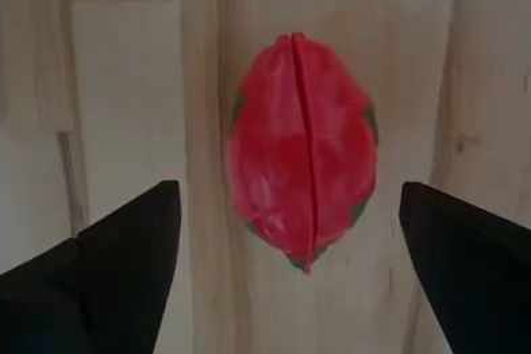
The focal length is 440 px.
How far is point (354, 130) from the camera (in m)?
0.119
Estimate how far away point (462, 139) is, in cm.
15.7
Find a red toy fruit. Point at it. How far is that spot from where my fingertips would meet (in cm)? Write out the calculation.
Where the fingertips would meet: pixel (291, 204), depth ≈ 11.0 cm
Red toy fruit: pixel (301, 149), depth ≈ 11.5 cm
Forward = object depth − fingertip depth = 11.5 − 11.0 = 0.5 cm
Right of the fingertips ≈ 0.3 cm
Down from the fingertips ≈ -1.4 cm
Straight-line distance = √(forward² + right² + down²) = √(0.5² + 0.3² + (-1.4)²) = 1.5 cm
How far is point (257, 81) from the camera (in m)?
0.125
